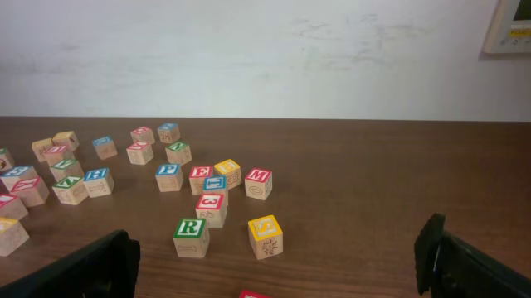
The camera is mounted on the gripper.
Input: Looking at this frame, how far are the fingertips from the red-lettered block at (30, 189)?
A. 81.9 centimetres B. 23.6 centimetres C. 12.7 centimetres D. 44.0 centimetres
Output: D.
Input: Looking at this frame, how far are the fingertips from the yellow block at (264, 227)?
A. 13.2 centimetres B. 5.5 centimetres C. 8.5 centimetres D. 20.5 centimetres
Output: D.
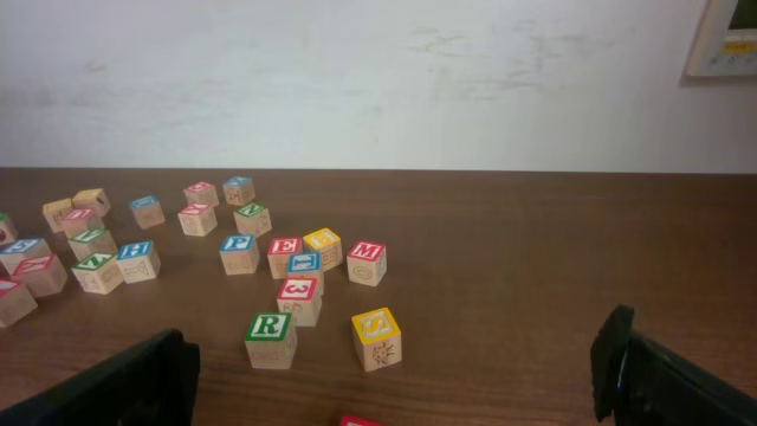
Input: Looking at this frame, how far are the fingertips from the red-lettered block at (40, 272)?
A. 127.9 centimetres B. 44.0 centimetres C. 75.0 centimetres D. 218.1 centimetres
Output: B.
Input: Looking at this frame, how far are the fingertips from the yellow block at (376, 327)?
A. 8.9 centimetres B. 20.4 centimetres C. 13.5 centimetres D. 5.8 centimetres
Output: B.
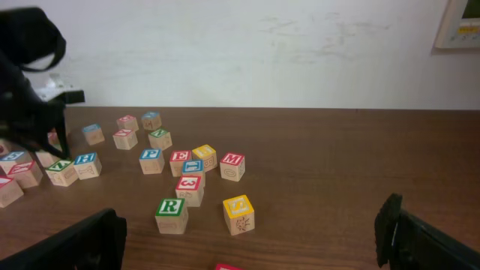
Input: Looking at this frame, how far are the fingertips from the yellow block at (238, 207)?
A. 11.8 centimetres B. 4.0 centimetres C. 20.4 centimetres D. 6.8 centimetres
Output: C.
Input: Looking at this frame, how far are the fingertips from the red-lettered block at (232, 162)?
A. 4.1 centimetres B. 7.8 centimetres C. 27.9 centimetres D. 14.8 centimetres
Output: C.
